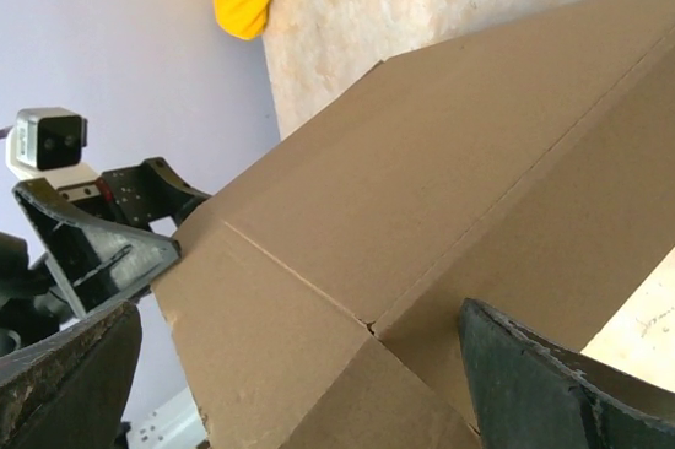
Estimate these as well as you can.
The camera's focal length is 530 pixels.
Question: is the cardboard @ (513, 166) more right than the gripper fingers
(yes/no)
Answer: Yes.

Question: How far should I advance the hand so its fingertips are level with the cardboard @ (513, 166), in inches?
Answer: 1.5 in.

